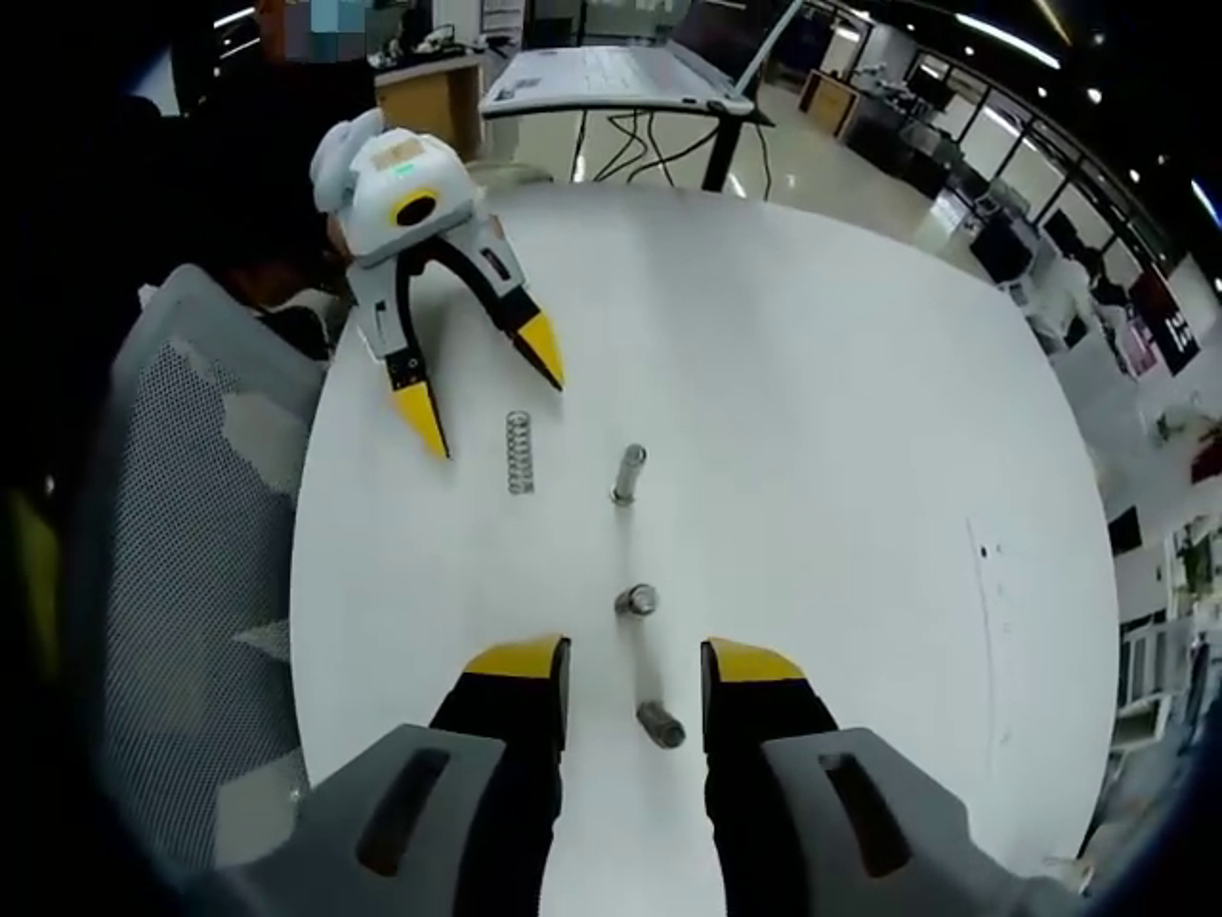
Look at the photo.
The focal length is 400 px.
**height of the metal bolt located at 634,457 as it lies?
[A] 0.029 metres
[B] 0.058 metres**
B

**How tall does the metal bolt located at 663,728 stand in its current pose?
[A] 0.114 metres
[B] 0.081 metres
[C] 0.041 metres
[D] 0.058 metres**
D

